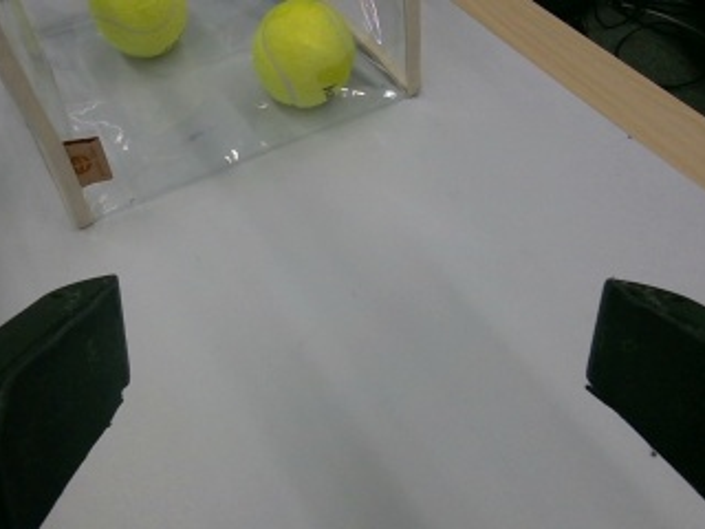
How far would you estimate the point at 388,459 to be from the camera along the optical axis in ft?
0.725

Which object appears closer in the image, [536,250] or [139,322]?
[139,322]

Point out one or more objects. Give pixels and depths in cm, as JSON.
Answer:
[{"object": "small brown label", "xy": [82, 162], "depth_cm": 24.0}, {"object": "bag", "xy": [181, 109], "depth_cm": 32.8}]

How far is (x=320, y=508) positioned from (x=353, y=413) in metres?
0.044

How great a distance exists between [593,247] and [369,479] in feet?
0.619

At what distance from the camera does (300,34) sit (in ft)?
0.937

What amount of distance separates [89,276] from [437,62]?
0.962 ft

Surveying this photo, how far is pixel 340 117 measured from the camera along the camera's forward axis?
13.22 inches

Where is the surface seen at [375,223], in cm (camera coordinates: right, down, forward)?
(1.3, -2.4, 29.0)

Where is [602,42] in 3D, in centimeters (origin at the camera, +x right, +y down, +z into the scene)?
(74.9, -66.6, 149.0)

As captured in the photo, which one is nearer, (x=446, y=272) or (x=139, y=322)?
(x=139, y=322)

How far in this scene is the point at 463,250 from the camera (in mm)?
286

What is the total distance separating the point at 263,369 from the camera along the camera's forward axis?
23.8 centimetres

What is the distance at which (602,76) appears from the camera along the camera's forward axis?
16.40 inches

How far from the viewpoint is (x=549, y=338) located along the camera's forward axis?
0.855 ft

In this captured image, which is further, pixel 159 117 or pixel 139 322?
pixel 159 117

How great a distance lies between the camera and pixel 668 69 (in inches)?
56.77

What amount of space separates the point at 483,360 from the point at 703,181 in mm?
240
